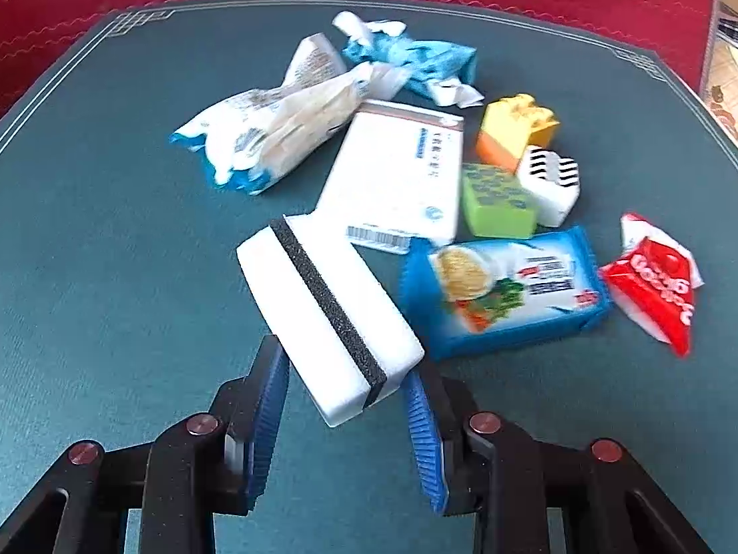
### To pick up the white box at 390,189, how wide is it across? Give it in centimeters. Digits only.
6.3

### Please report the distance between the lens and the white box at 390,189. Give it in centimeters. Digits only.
19.5

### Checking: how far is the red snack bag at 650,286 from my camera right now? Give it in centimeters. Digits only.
15.7

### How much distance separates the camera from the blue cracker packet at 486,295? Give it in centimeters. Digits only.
15.9

